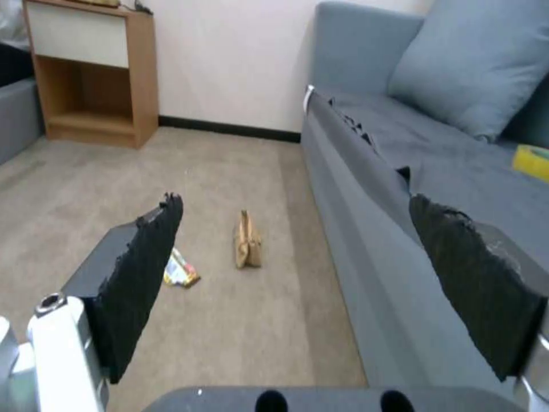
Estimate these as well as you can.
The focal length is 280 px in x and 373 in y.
How far from the camera would you say point 148,146 is?
approximately 54 in
Point 30,206 is less than 60 in from camera, true? (Y/N)
Y
What's the distance to point 160,361 from the camera position?
approximately 22 in
